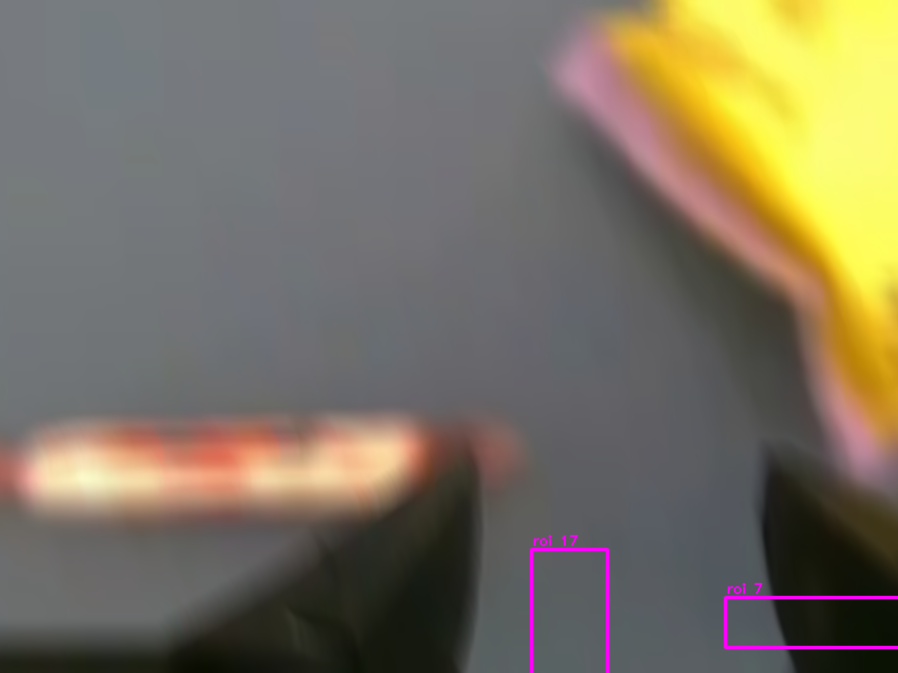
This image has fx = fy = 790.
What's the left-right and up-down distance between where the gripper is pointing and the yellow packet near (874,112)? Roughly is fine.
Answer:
right by 3 cm / up by 5 cm
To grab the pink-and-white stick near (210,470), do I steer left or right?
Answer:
left
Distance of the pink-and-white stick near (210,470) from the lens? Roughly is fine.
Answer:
roughly 12 cm
